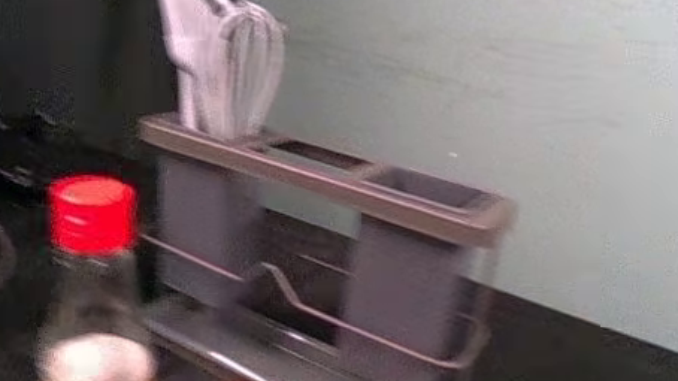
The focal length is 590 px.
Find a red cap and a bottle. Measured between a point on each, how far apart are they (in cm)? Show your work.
Red cap: at (93, 206), depth ≈ 22.5 cm
Bottle: at (96, 356), depth ≈ 24.3 cm
Difference across the image ≈ 6.2 cm
Depth difference = 24.3 - 22.5 = 1.8 cm
Distance = √(difference across the image² + depth difference²) = √(6.2² + 1.8²) = 6.5 cm
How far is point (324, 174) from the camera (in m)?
0.324
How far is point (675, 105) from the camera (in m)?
0.715
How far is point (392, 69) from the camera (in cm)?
89.2
